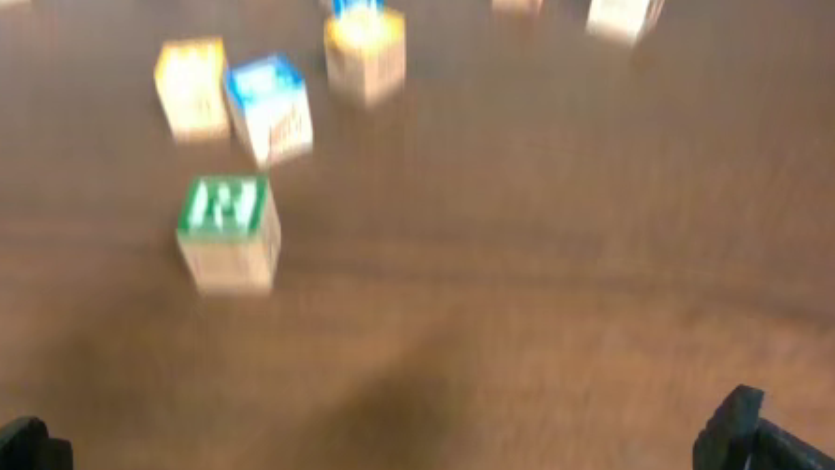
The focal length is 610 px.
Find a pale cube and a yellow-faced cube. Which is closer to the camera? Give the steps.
Pale cube: pixel (231, 235), depth ≈ 21.6 cm
Yellow-faced cube: pixel (190, 70), depth ≈ 28.7 cm
Comparison: 21.6 < 28.7
Answer: pale cube
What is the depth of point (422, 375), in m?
0.206
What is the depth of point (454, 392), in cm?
20.1
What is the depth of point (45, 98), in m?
0.337
